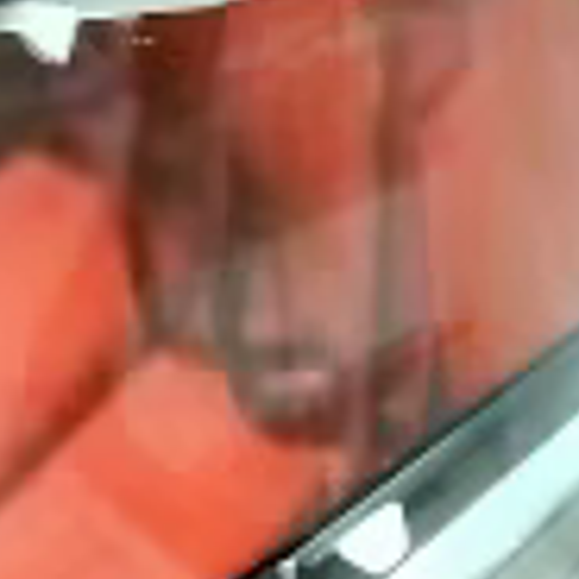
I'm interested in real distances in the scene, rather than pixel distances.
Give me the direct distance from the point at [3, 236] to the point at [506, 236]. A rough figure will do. 13 inches
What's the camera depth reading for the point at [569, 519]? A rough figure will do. 30 inches
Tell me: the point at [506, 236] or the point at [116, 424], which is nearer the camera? the point at [116, 424]
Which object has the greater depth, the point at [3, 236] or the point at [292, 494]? the point at [292, 494]
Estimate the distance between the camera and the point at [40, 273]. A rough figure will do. 17 inches
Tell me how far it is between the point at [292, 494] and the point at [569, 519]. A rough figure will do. 10 inches
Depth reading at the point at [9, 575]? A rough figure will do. 17 inches
